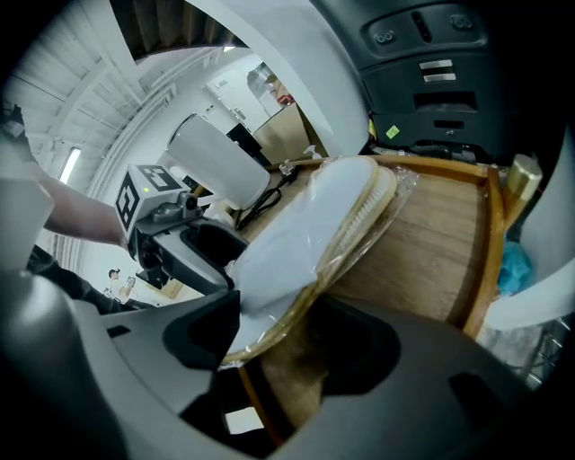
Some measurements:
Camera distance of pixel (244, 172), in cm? approx. 32 cm
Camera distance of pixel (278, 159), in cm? approx. 83 cm
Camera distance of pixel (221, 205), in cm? approx. 34 cm
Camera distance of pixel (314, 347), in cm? approx. 9 cm
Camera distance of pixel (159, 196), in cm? approx. 12 cm
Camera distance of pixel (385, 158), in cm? approx. 12 cm
